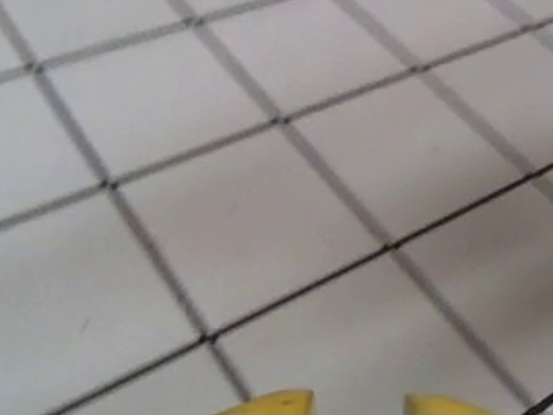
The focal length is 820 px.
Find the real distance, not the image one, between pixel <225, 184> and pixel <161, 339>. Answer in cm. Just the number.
9.3
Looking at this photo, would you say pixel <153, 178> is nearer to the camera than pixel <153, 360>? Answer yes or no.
no
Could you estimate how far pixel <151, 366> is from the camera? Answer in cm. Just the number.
34.7
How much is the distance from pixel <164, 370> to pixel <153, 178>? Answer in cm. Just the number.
10.7
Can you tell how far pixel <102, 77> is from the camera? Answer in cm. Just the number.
46.1
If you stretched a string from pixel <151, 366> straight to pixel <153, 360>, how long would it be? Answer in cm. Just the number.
0.3
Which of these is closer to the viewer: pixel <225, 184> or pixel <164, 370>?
pixel <164, 370>
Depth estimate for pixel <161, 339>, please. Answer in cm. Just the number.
35.6
